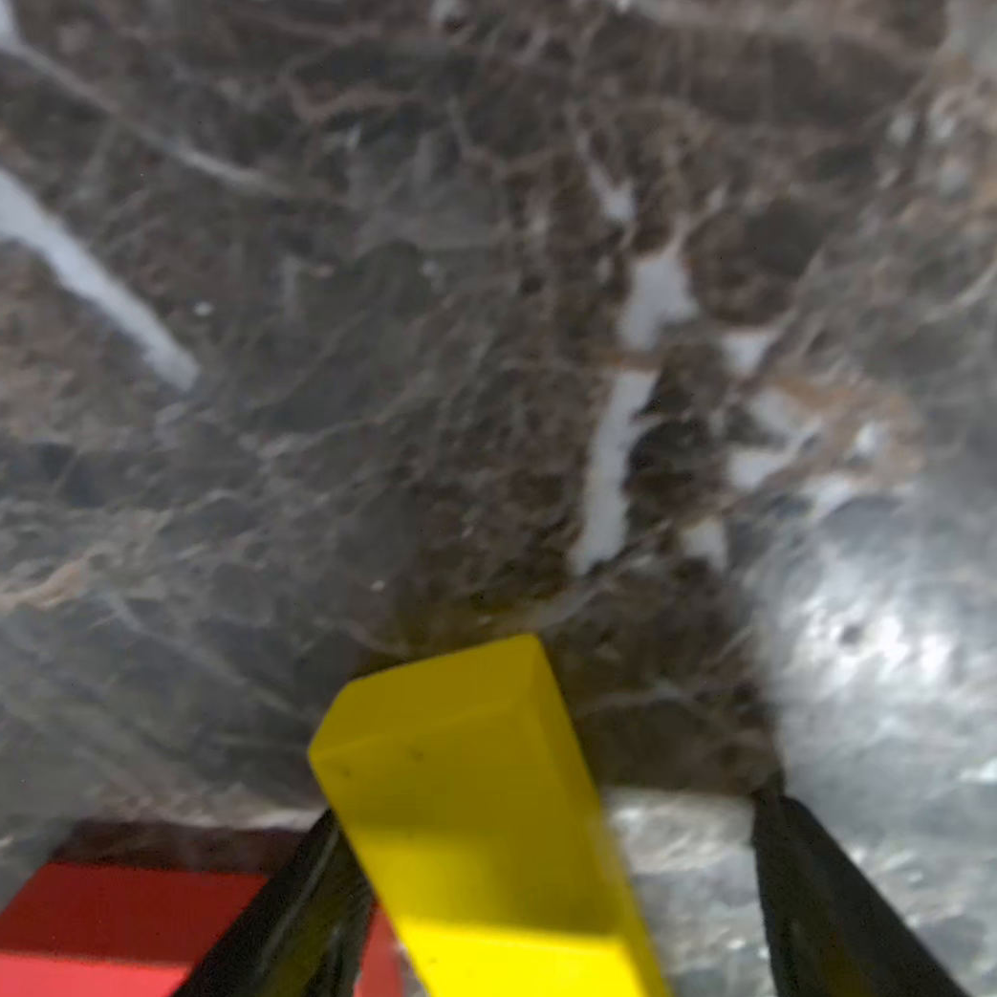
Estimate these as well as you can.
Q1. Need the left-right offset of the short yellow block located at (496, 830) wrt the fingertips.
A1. 0.7 centimetres to the left.

